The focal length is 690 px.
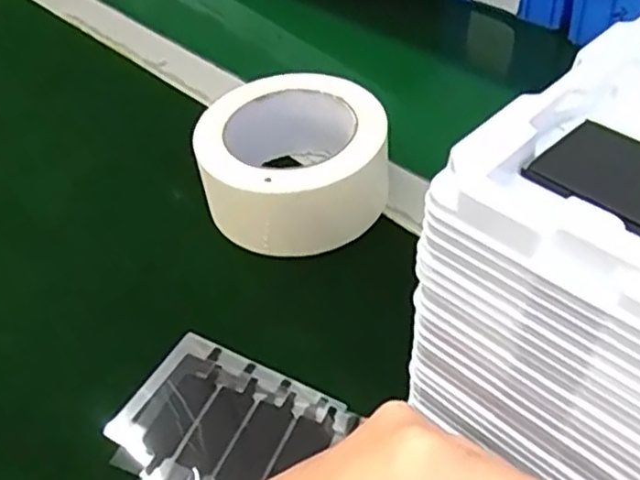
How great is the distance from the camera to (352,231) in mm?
388

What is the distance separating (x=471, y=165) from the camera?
211mm

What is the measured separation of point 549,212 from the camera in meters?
0.20

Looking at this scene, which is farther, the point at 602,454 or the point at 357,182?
the point at 357,182

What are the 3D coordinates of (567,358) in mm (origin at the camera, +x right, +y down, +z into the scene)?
(75, 36, 208)

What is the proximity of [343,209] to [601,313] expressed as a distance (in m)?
0.20

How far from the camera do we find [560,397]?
0.727ft

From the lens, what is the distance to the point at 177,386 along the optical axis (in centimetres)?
33.2

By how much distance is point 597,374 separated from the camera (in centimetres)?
20.3

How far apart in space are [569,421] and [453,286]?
0.06 metres

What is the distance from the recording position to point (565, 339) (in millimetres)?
206

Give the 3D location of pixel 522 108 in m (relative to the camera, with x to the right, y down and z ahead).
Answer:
(0.068, -0.044, 0.230)

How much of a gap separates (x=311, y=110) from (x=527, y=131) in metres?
0.21

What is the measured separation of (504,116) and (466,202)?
0.04 m

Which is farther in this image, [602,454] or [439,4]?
[439,4]

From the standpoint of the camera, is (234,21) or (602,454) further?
(234,21)

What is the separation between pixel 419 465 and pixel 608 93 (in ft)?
0.50

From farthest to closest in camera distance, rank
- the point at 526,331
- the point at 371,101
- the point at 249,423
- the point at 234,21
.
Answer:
the point at 234,21 → the point at 371,101 → the point at 249,423 → the point at 526,331

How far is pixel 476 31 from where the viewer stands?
62.5 centimetres

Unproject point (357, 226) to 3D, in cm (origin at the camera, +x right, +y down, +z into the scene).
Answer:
(2.1, -0.7, 38.6)

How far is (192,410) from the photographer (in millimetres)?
322

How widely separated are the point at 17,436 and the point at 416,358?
185mm

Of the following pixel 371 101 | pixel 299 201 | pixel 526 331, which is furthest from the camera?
pixel 371 101
